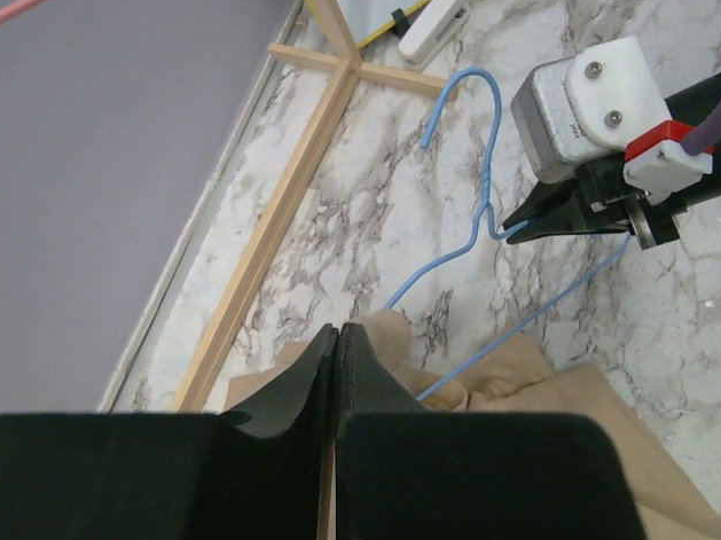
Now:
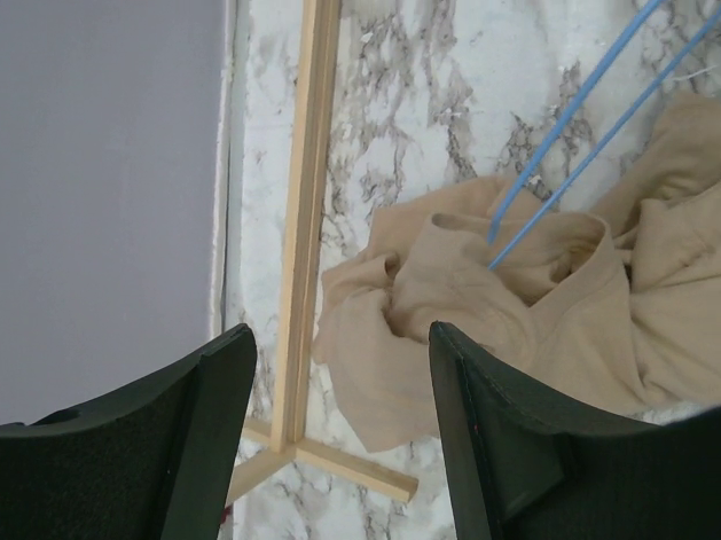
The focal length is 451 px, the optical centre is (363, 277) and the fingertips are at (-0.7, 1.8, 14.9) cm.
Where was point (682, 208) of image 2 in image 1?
[494, 402]
